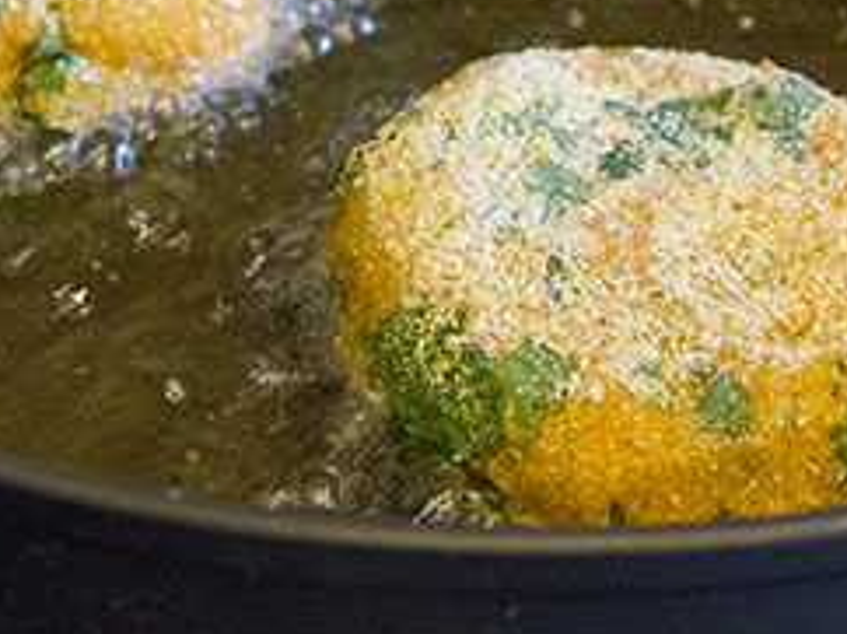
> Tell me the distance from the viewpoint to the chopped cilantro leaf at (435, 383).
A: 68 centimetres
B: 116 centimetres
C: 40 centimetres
C
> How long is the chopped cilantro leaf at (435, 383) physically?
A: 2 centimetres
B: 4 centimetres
A
